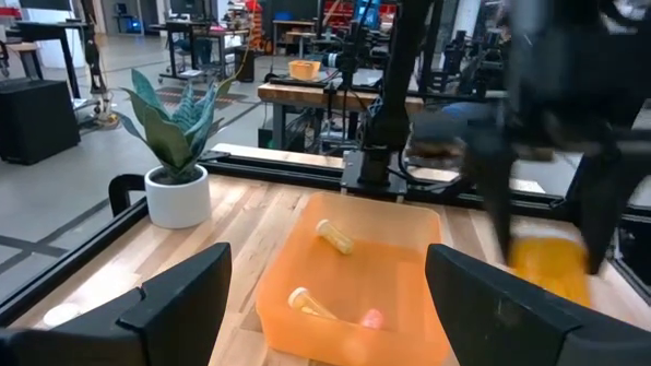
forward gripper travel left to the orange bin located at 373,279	12.9 in
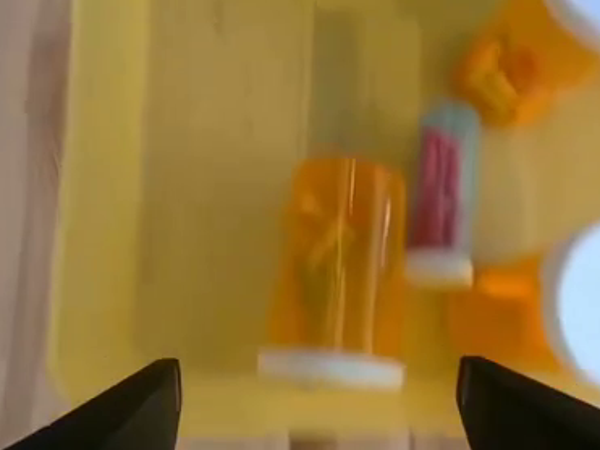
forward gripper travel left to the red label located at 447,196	3.1 in
